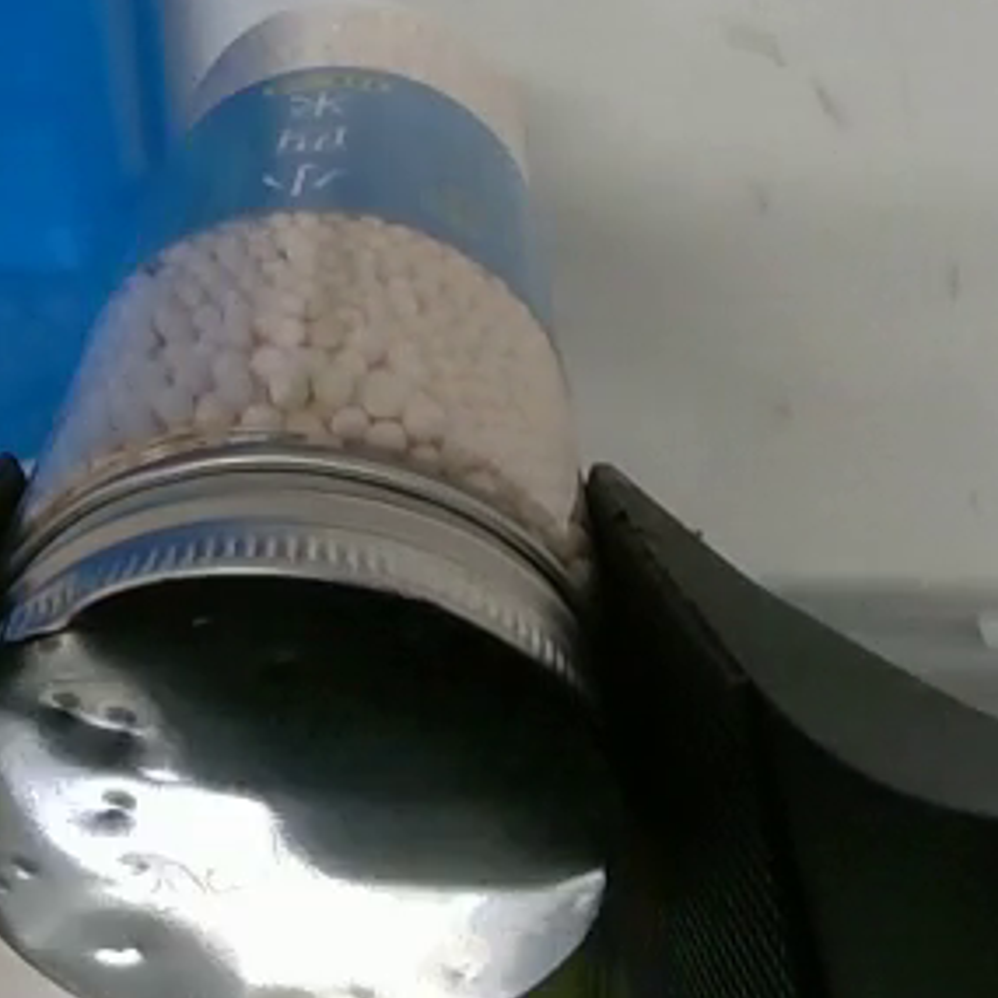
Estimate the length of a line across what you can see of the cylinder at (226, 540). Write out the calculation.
Real span ≈ 5.0 cm
Endpoints: (12, 561), (580, 506)
Span in the image = √((580 − 12)² + (561 − 506)²) = 571 px
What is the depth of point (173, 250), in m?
0.151
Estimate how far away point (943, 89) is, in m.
0.316
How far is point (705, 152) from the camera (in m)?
0.328
